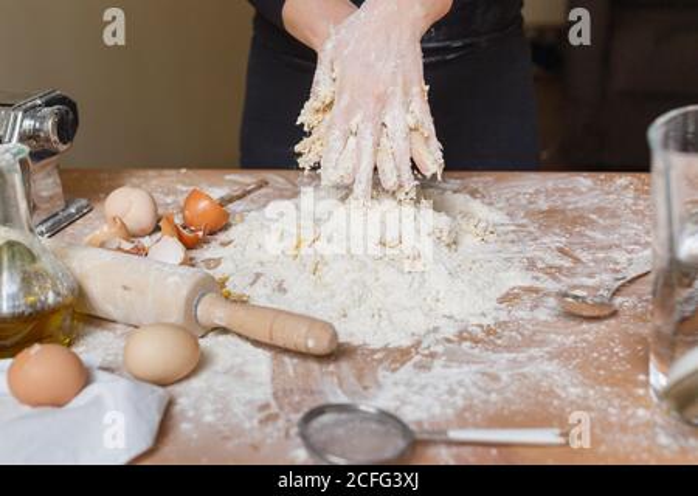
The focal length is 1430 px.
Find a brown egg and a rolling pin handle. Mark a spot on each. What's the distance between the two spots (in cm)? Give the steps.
Brown egg: at (47, 375), depth ≈ 93.3 cm
Rolling pin handle: at (269, 326), depth ≈ 101.7 cm
Offset in the image plane ≈ 14.2 cm
Depth offset = 101.7 - 93.3 = 8.4 cm
Total distance = sqrt(offset in the image plane^2 + depth offset^2) = sqrt(14.2^2 + 8.4^2) = 16.5 cm
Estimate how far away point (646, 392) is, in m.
0.984
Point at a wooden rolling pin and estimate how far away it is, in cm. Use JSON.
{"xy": [180, 299], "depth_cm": 104.1}
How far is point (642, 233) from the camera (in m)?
1.268
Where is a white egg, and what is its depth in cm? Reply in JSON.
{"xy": [132, 210], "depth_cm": 125.3}
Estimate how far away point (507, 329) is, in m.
1.074
